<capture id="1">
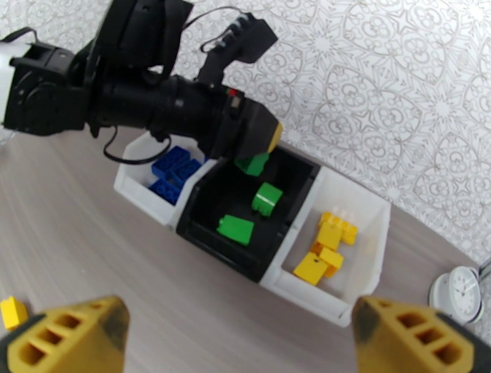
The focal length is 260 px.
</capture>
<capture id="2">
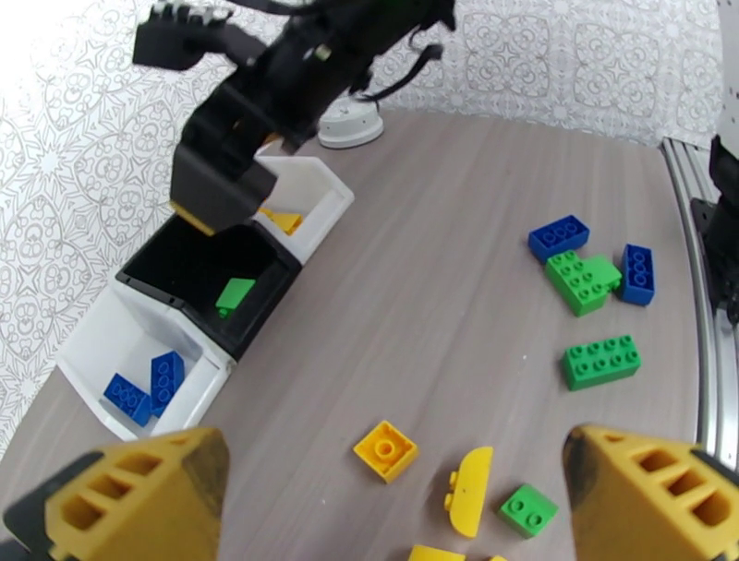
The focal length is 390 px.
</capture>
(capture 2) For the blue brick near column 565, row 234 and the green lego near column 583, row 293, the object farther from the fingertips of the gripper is the blue brick.
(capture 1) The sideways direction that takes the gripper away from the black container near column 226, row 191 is right.
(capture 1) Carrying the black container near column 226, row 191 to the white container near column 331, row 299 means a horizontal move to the right in the frame.
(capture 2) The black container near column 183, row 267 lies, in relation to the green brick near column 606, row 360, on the left side of it in the image.
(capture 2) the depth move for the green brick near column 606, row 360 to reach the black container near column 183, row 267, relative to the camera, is farther
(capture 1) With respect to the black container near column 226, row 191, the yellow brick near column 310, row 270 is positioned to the right in the frame.
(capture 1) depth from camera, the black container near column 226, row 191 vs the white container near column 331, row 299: farther
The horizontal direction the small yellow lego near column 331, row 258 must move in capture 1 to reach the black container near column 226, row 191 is left.
